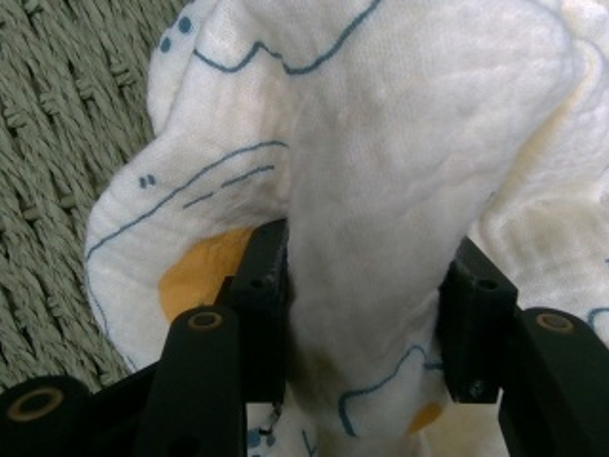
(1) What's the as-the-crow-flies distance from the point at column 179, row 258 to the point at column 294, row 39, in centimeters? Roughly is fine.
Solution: 5
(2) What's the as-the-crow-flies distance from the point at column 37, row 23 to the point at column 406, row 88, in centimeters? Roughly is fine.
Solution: 10
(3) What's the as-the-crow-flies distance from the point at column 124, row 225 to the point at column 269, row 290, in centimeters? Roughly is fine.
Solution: 4
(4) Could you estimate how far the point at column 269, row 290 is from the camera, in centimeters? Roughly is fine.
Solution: 7
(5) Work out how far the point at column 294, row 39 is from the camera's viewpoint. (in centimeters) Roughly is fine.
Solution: 8
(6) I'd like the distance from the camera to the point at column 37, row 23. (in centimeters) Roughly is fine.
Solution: 11
